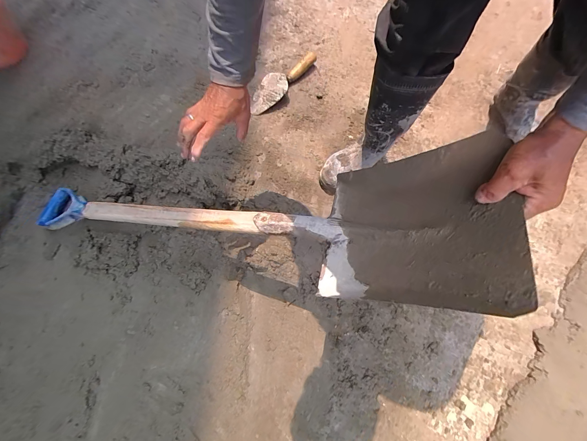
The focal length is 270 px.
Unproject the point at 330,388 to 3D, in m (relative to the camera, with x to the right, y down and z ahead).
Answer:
(0.089, 0.399, 0.645)

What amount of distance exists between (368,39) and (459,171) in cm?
85.0

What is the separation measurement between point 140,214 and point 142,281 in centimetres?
21.9

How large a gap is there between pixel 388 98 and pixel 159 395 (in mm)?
851

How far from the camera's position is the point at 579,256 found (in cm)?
77.0

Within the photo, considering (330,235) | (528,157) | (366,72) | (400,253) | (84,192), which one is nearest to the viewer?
(528,157)

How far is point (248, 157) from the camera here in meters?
0.812

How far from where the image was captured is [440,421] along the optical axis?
634 millimetres

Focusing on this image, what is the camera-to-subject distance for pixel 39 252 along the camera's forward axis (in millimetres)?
752

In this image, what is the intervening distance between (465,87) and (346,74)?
44.4cm

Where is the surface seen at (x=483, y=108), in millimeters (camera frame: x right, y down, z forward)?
(660, -390, 942)

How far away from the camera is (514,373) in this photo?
0.684 m

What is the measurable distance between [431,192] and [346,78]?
2.251 ft

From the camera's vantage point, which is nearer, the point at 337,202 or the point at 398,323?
the point at 337,202

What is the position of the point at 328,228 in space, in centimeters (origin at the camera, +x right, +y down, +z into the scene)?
(5.7, 1.2, 44.1)

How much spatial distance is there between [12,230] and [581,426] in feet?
5.136

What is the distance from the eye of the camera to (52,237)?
2.487 feet

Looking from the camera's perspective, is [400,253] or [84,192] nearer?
[400,253]

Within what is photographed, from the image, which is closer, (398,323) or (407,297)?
(407,297)

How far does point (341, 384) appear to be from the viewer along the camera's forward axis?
0.647 m

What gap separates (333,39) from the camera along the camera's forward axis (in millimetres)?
993

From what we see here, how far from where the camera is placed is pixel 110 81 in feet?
2.980

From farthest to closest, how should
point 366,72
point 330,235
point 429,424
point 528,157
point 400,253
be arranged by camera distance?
point 366,72 → point 429,424 → point 330,235 → point 400,253 → point 528,157
